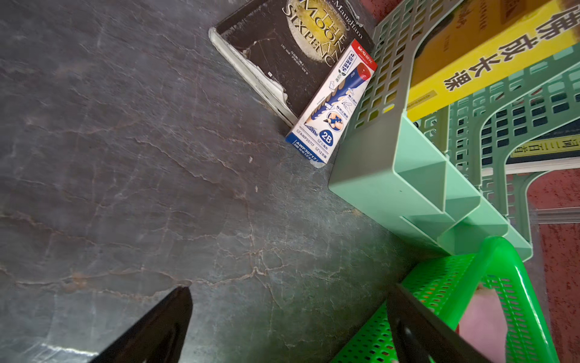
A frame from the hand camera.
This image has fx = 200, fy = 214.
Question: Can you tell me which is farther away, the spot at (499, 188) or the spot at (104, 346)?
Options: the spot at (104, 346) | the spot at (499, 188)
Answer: the spot at (499, 188)

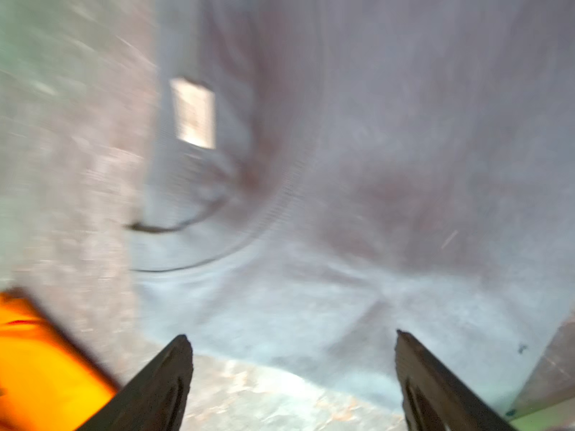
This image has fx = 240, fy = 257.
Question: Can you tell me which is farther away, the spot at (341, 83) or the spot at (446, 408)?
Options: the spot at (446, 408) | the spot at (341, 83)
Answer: the spot at (341, 83)

